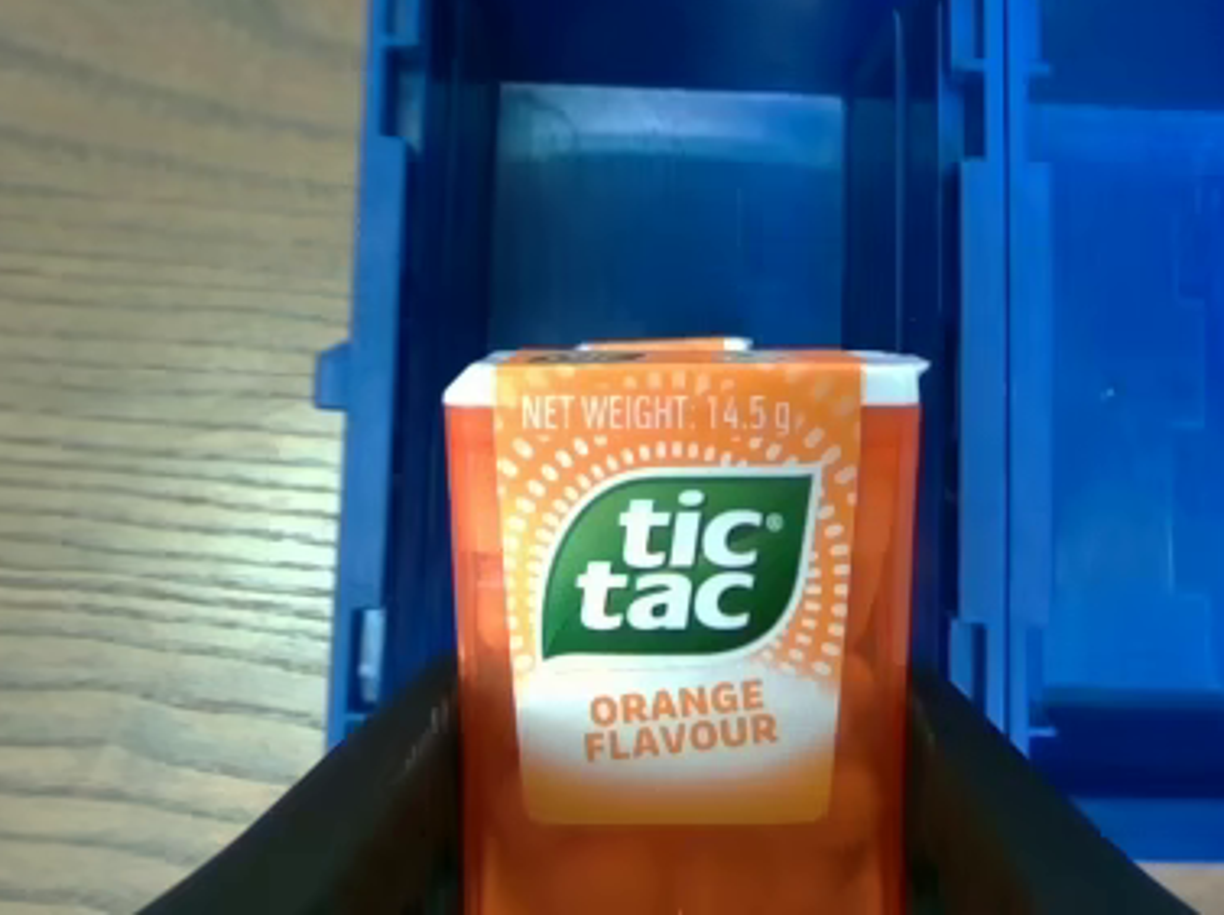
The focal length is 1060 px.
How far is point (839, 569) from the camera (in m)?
0.076
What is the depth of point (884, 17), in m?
0.203
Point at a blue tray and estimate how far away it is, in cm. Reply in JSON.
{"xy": [689, 105], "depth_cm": 24.2}
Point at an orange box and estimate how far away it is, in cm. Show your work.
Pixel: (680, 475)
Opposite edges: (459, 629), (907, 629)
Size in pixels = 907 - 459 = 448 px
True size ≈ 3.2 cm
Depth = focal length * true size / size in pixels = 1060 * 3.2 / 448 = 7.6 cm
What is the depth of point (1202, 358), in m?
0.239
